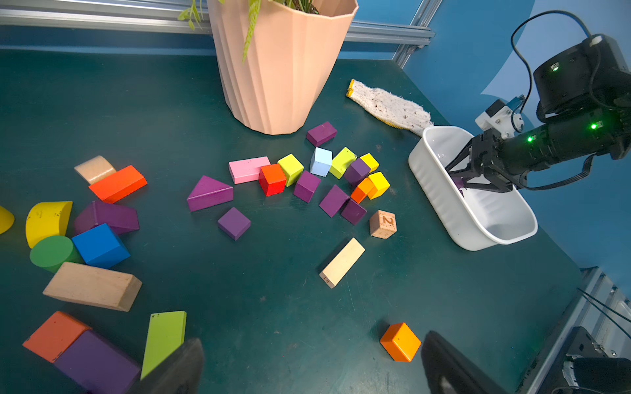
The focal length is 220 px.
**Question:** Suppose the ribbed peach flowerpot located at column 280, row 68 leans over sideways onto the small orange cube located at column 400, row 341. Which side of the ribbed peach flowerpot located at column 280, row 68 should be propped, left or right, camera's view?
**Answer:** right

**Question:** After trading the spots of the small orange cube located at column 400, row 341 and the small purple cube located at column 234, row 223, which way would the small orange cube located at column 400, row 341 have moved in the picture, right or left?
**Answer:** left

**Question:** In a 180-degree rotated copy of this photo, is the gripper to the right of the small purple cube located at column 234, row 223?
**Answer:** no

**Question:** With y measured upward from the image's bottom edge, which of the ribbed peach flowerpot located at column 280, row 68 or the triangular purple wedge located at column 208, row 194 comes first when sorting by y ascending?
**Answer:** the triangular purple wedge

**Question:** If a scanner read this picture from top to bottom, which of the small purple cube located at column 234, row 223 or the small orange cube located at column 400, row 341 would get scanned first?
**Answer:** the small purple cube

